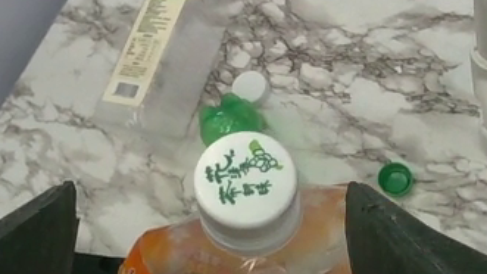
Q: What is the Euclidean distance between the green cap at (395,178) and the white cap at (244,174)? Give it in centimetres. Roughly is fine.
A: 39
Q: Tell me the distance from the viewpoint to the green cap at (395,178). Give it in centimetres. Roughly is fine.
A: 52
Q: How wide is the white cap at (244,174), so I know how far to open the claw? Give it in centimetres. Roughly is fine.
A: 3
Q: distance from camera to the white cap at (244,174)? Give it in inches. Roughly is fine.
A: 6
